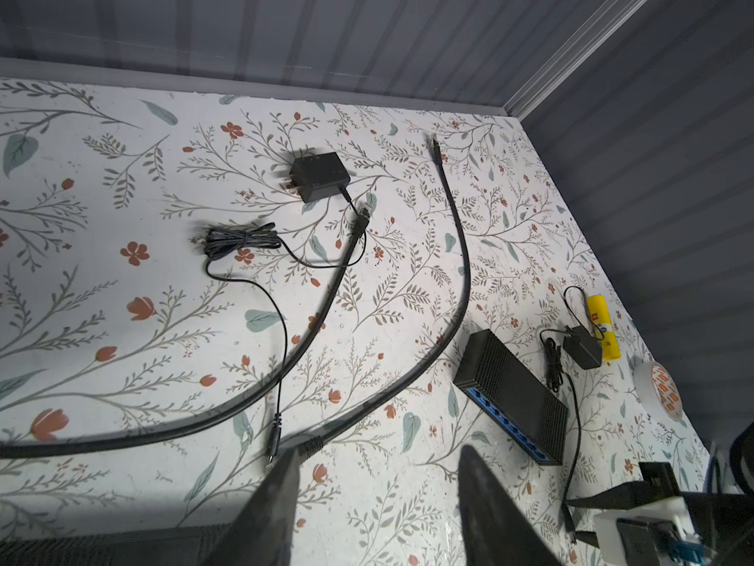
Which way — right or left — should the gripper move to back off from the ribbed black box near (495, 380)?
left
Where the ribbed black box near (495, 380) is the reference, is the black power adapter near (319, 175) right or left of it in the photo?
left
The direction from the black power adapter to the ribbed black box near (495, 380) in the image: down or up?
down
